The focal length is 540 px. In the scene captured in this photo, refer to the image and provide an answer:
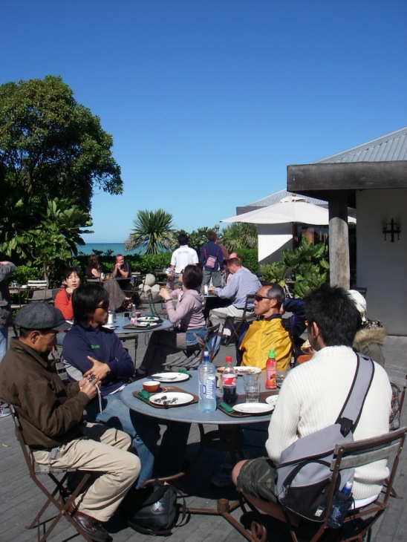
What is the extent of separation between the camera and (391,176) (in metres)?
8.12

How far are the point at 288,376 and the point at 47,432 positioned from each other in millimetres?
1382

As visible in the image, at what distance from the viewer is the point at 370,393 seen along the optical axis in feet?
8.57

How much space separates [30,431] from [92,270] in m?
9.82

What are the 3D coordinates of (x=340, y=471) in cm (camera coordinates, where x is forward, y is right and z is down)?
(248, 63, 92)

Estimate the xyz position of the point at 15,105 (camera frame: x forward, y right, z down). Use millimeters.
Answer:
(17922, -6222, -5461)

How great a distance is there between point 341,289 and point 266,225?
1741 cm

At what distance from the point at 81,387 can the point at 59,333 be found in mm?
3167

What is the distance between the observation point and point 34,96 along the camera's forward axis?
18.4m

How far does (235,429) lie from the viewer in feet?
12.1

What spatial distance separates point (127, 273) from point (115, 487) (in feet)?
36.1

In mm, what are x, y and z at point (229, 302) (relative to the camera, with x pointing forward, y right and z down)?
(10070, 490, 586)

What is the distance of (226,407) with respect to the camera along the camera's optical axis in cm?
329

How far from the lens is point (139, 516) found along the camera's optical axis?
3443 mm

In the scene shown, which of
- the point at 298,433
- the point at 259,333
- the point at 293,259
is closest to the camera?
the point at 298,433

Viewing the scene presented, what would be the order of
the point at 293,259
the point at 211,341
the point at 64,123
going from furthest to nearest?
the point at 64,123 > the point at 293,259 > the point at 211,341

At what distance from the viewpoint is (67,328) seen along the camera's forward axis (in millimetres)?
6172

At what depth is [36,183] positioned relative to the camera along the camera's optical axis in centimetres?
2009

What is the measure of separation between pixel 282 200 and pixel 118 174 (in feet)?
27.2

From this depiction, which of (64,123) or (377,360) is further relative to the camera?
(64,123)

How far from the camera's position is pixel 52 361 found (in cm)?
453

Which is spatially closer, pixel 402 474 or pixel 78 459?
pixel 78 459

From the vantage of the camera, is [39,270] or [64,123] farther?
[64,123]
